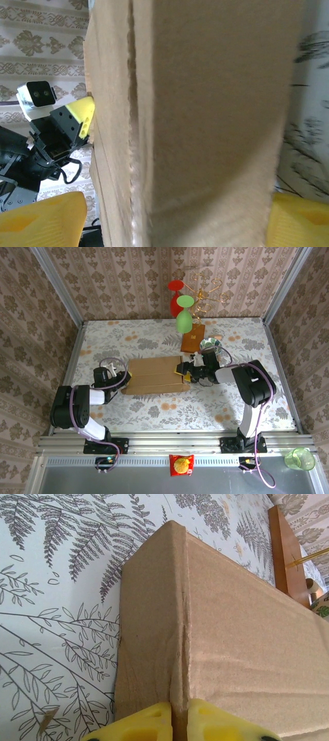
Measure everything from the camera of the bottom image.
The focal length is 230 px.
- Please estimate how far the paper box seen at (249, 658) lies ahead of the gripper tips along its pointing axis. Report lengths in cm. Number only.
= 4.1
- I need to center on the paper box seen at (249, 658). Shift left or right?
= right
